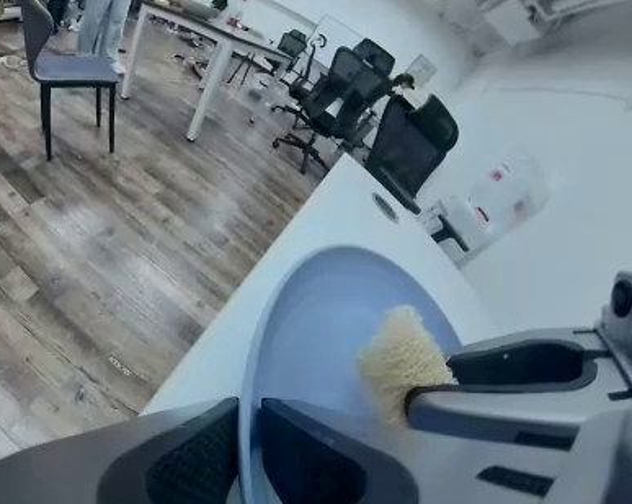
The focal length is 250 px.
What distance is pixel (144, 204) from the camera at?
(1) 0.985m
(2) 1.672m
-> 1
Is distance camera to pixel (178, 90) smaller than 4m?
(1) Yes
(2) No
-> 1
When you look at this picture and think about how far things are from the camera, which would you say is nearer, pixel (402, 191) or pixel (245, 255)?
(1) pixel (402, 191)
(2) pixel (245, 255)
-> 1
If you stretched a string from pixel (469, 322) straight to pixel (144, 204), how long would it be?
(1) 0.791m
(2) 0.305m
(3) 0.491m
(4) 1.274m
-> 4
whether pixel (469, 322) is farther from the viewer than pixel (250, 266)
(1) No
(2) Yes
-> 1
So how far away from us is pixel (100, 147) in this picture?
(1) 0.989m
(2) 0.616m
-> 1
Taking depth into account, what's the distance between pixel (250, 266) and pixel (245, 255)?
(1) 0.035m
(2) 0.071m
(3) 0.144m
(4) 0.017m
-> 2
